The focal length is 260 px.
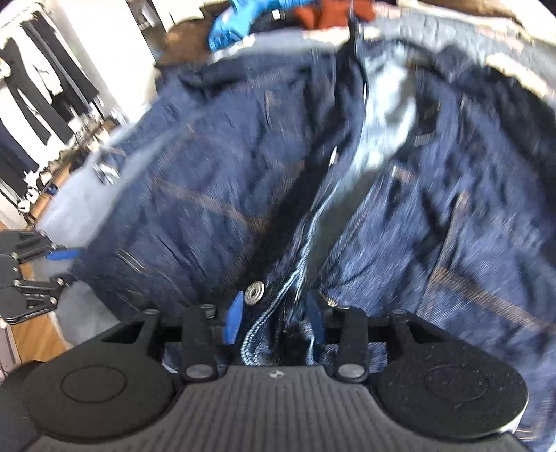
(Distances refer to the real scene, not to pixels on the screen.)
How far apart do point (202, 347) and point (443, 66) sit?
19.54 inches

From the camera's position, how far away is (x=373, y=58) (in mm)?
361

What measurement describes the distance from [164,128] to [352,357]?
458 mm

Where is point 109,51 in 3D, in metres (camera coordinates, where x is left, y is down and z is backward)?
(1.076, -1.201, -1.109)

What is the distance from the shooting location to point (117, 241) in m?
0.249

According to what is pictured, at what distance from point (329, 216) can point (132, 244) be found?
0.203 metres

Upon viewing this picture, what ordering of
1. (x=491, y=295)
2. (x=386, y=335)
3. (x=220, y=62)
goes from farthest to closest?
(x=220, y=62) > (x=491, y=295) > (x=386, y=335)

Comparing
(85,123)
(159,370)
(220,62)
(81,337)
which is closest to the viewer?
(159,370)

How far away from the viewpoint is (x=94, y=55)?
40.99 inches

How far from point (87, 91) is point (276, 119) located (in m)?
1.665

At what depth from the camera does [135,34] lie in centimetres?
116.4

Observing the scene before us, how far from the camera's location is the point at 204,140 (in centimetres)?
30.4

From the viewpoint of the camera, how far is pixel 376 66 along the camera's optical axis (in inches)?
14.14

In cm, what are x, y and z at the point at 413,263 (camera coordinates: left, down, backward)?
(-11.2, 2.3, -18.8)

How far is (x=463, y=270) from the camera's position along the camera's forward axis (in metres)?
0.172

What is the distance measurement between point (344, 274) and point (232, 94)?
11.78 inches

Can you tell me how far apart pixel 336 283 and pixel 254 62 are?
13.76 inches

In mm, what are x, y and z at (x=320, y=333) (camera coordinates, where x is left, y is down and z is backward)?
(-18, 38, -95)

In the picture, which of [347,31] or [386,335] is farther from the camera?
[347,31]

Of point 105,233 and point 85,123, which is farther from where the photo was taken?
point 85,123

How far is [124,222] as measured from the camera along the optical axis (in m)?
0.260

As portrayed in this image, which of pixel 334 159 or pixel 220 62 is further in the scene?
pixel 220 62

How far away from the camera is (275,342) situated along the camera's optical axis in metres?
0.167
